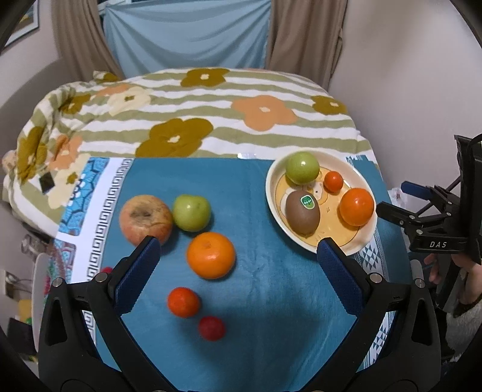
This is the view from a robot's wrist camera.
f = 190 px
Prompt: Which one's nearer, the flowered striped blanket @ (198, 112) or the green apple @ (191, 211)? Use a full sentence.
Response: In the depth comparison of the flowered striped blanket @ (198, 112) and the green apple @ (191, 211), the closer one is the green apple.

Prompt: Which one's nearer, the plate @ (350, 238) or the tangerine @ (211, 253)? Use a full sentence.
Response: In the depth comparison of the plate @ (350, 238) and the tangerine @ (211, 253), the closer one is the tangerine.

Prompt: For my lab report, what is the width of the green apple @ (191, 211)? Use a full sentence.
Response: The real width of the green apple @ (191, 211) is roughly 5.0 cm.

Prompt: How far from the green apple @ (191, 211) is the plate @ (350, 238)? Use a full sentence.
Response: Measured in 3D, the distance from the plate @ (350, 238) to the green apple @ (191, 211) is 24.1 cm.

